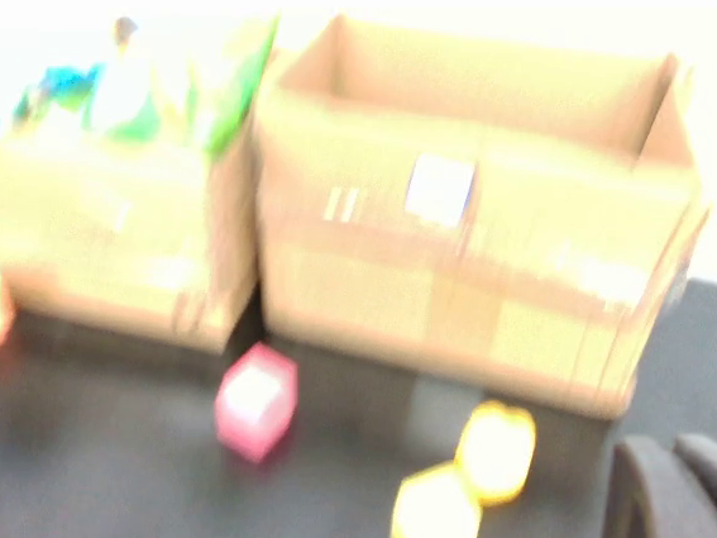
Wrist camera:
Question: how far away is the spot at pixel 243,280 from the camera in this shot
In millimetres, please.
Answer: 616 mm

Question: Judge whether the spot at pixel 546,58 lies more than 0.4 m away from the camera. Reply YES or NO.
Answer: YES

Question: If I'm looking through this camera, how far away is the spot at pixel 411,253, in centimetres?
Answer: 53.0 cm

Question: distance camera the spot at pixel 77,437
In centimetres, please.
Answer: 52.1 cm

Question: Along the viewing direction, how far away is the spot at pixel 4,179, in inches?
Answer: 22.1 in

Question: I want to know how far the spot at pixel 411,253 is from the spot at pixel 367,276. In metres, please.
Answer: 0.044 m

